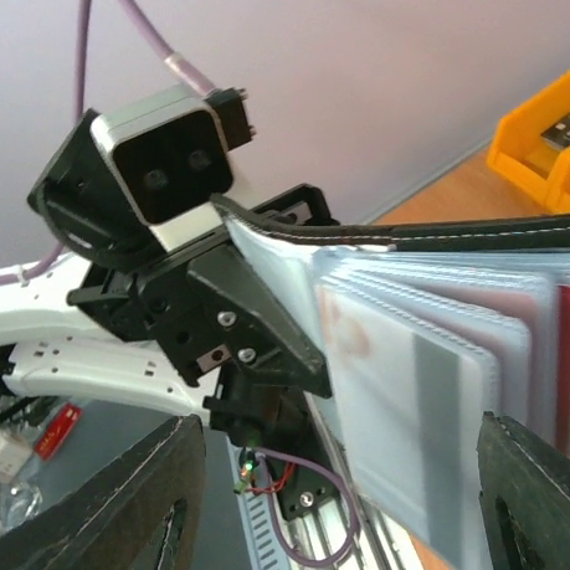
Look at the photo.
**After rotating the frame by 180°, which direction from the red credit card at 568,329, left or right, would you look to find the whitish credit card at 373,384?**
Right.

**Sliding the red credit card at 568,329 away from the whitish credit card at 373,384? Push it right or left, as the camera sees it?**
Right.

